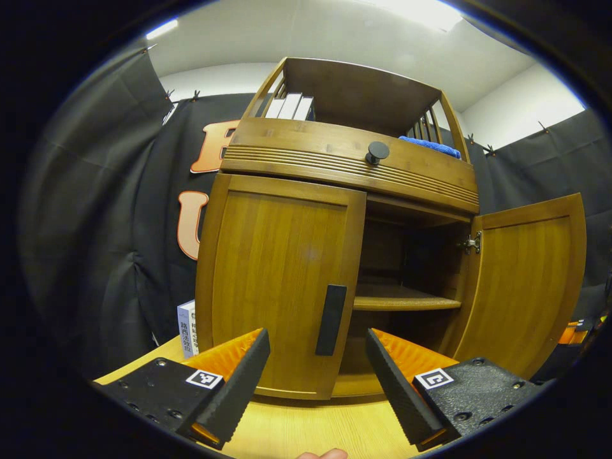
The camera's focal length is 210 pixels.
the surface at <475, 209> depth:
34 cm
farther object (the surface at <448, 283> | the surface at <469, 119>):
the surface at <469, 119>
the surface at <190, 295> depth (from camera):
78 cm
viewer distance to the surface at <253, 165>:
34 cm
